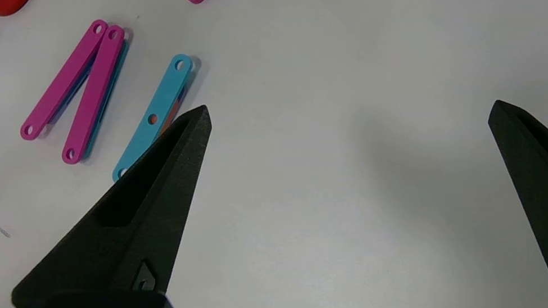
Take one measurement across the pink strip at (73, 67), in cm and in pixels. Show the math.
Physical size ≈ 12.9 cm
Endpoints: (25, 139), (105, 22)
Size in pixels = √((105 − 25)² + (139 − 22)²) = 142 px
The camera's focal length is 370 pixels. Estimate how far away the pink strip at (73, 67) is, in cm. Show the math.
Depth = focal length × physical size / size in pixels = 370 × 12.9 / 142 = 33.6 cm
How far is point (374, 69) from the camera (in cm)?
27.3
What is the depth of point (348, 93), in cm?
27.4
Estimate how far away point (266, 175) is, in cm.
27.6
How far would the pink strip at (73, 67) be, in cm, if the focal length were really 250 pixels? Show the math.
Depth = focal length × physical size / size in pixels = 250 × 12.9 / 142 = 22.7 cm
